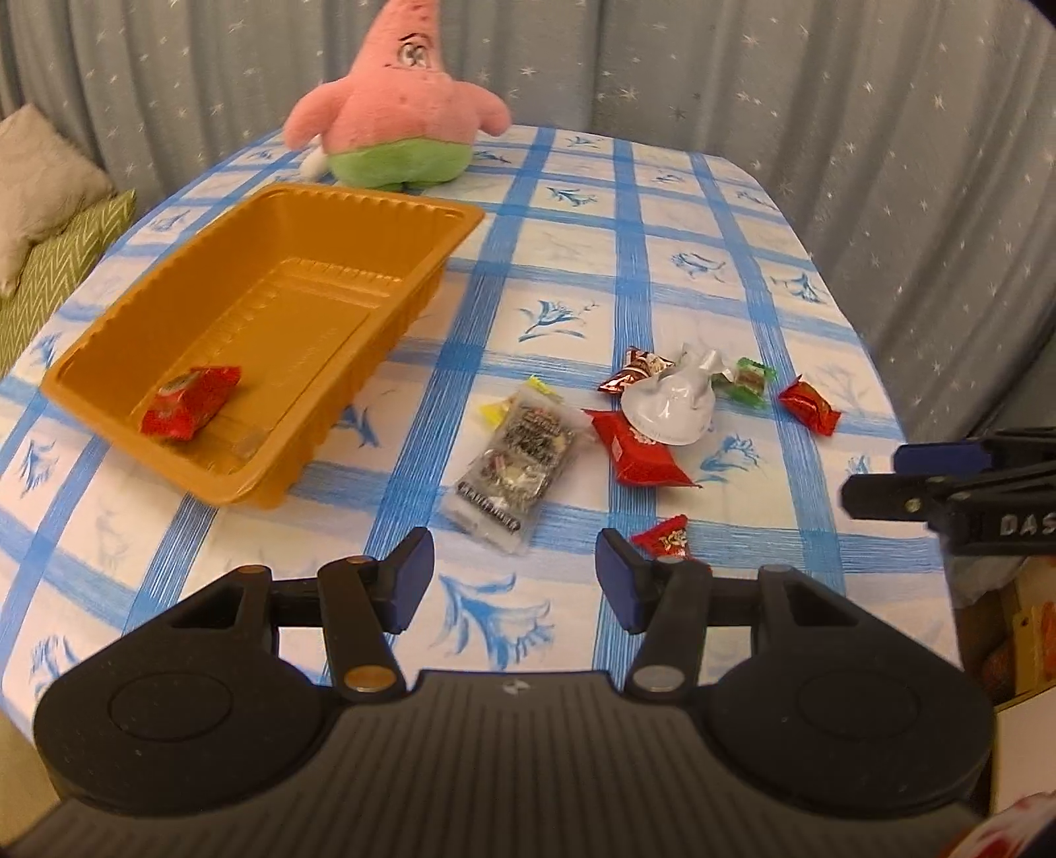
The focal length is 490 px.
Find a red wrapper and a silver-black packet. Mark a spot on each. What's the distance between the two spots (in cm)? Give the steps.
Red wrapper: at (637, 449), depth ≈ 24.4 cm
Silver-black packet: at (511, 462), depth ≈ 24.0 cm
Offset across the image ≈ 6.4 cm
Depth offset = 24.4 - 24.0 = 0.4 cm
Total distance = sqrt(offset across the image^2 + depth offset^2) = sqrt(6.4^2 + 0.4^2) = 6.4 cm
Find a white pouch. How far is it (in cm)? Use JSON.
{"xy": [672, 402], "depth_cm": 25.9}
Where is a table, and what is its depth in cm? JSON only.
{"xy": [660, 218], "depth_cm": 47.3}
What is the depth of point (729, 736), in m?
0.046
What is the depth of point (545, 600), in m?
0.218
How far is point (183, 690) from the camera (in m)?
0.048
